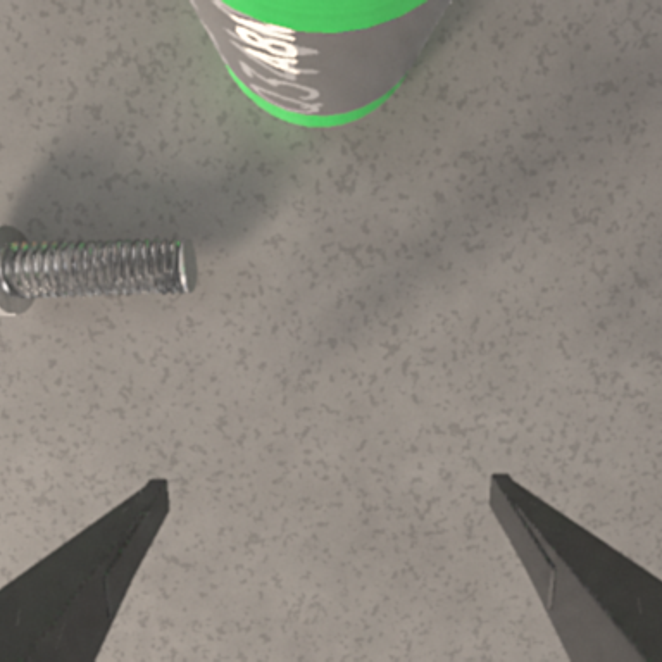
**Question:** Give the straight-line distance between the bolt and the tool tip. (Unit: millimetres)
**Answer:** approx. 95 mm

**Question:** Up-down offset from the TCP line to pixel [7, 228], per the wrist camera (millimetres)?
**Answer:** up by 72 mm

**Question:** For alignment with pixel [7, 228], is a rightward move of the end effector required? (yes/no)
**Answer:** no

